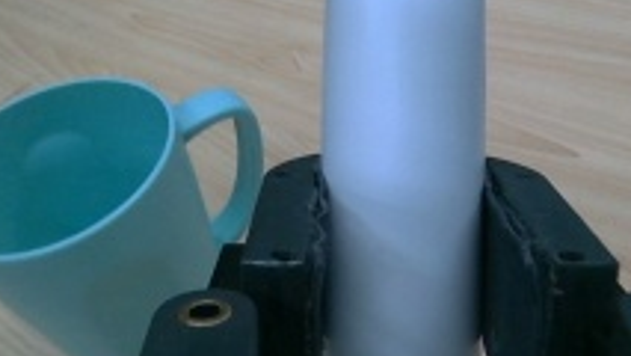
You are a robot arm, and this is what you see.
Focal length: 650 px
nearer of the mug @ (78,212) and the white stick @ (401,137) = the white stick
farther from viewpoint the spot at pixel (22,13) vs the spot at pixel (413,31) = the spot at pixel (22,13)
closer to camera (the spot at pixel (356,66) vs the spot at pixel (99,78)) = the spot at pixel (356,66)
depth to the spot at pixel (356,4) = 0.089 m
estimated 3D distance, the white stick @ (401,137) to the mug @ (78,212) = 0.223 m
